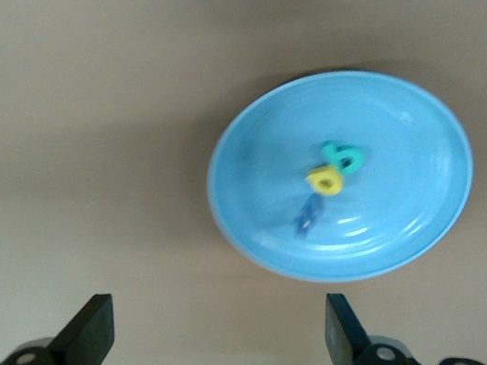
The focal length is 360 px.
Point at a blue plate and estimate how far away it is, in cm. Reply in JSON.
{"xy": [394, 207], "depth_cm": 29.6}
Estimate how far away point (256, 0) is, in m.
0.231
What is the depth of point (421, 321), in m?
0.379
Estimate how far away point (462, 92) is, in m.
0.252
